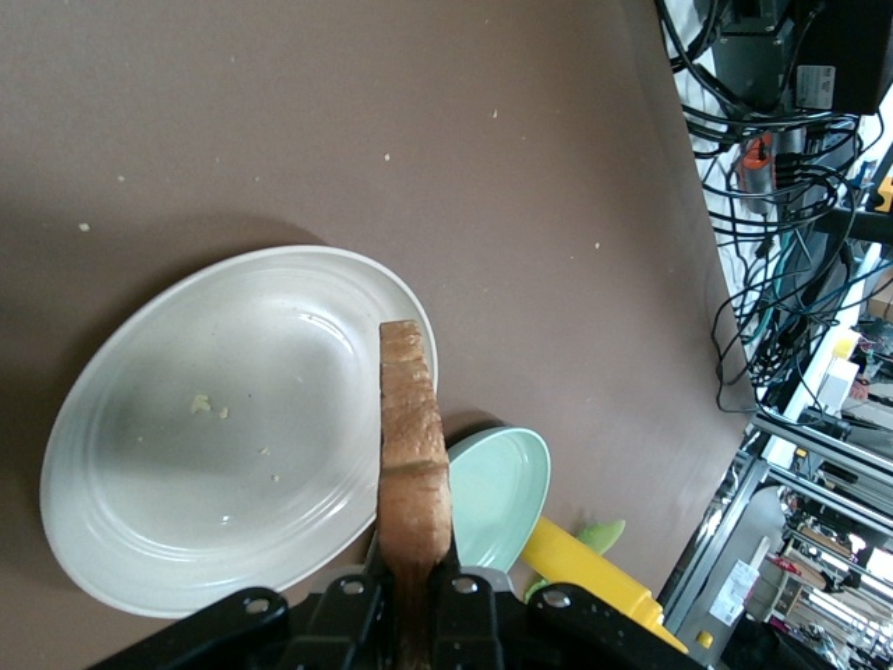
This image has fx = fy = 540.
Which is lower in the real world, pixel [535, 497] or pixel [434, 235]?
It's pixel [434, 235].
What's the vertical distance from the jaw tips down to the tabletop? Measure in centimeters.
I'd estimate 14.8 centimetres.
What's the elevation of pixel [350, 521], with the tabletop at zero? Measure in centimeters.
It's 2.1 centimetres up.
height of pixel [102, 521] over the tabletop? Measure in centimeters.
Its height is 1.5 centimetres.
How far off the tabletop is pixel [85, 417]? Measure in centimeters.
It's 1.6 centimetres up.
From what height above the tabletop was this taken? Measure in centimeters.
It's 23.5 centimetres up.
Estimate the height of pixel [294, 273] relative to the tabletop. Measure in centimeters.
Its height is 1.7 centimetres.
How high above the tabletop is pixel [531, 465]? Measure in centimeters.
Its height is 1.8 centimetres.
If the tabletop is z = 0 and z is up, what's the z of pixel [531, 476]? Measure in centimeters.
Its height is 1.8 centimetres.
